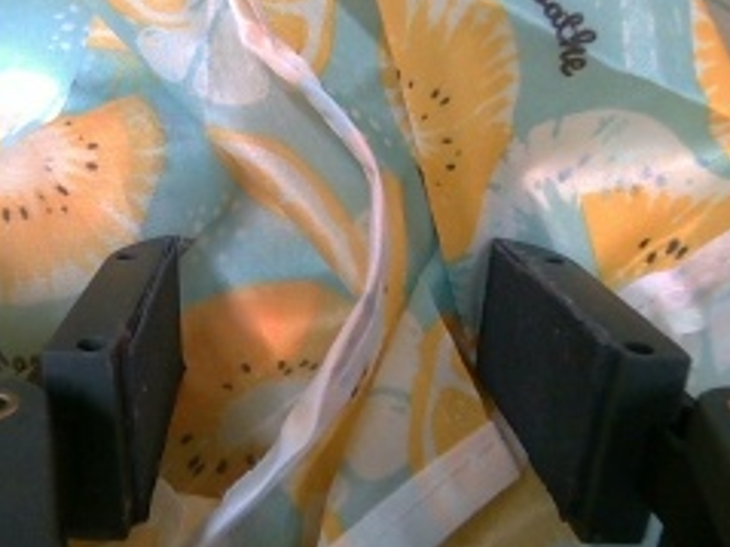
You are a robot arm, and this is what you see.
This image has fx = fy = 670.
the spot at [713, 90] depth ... 98 millimeters
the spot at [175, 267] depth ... 88 millimeters
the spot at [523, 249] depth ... 96 millimeters
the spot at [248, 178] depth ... 96 millimeters
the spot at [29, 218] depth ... 87 millimeters
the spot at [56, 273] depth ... 87 millimeters
